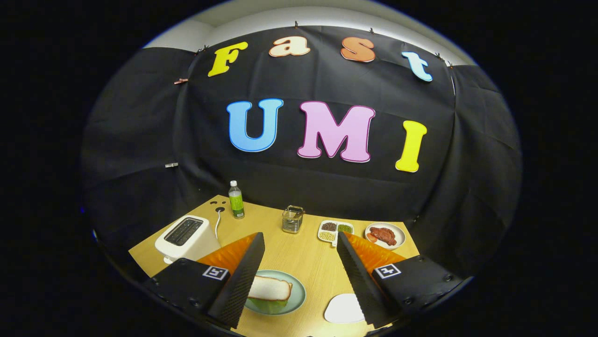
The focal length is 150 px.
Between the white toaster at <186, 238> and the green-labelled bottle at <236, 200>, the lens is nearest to the white toaster.
